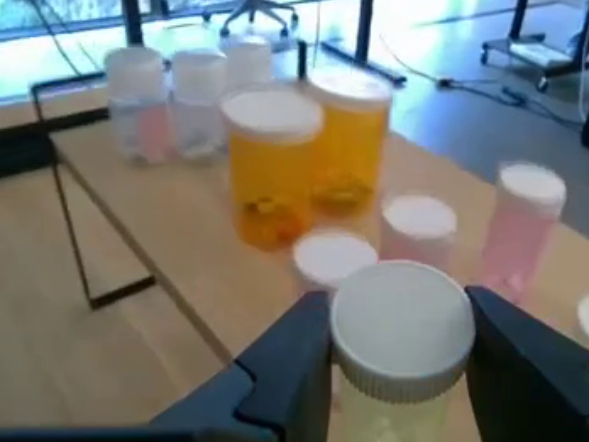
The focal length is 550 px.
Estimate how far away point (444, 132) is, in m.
2.638
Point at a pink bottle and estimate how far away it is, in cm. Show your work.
Position in the image: (532, 192)
Endpoints: (490, 224), (547, 238)
Span in the image = sqrt((547 - 490)**2 + (238 - 224)**2) = 59 px
Real span ~ 2.3 cm
Distance from the camera = focal length * real span / span in the image = 550 * 2.3 / 59 = 21.4 cm
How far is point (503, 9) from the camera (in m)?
4.649
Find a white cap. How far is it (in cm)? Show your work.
Position in the image: (400, 303)
Endpoints: (401, 261), (401, 402)
Span in the image = 402 - 261 = 141 px
Real span ~ 2.6 cm
Distance from the camera = focal length * real span / span in the image = 550 * 2.6 / 141 = 10.1 cm
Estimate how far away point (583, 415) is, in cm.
6.0
